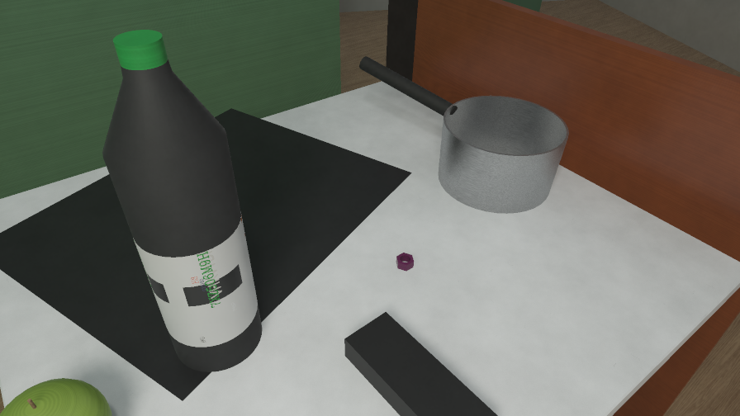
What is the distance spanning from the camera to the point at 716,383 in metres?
1.380

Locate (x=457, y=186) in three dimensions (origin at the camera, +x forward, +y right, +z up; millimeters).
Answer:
(692, 122, 29)

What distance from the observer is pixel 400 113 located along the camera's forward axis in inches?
35.68

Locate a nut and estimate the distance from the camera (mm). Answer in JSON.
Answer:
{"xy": [405, 258], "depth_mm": 606}

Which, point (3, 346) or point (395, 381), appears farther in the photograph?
point (3, 346)

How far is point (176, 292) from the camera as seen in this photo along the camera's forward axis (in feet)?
1.354

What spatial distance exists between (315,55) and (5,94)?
1.967ft

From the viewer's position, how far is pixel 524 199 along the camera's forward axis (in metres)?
0.673

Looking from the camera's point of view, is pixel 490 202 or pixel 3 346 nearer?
pixel 3 346

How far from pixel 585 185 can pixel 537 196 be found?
11.2cm

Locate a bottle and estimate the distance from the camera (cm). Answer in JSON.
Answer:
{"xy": [182, 208], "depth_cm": 36.1}

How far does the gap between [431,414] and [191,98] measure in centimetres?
31.9

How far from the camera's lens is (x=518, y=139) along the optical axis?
78.1cm

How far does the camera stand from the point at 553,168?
2.188 ft

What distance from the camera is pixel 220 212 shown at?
38.7 centimetres

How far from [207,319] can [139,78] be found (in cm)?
21.3

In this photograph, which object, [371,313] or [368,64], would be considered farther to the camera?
[368,64]

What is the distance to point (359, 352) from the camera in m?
0.472

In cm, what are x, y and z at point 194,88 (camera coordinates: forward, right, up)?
(101.2, -35.7, 24.3)

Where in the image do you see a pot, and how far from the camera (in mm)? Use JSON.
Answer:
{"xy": [493, 132], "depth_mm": 790}
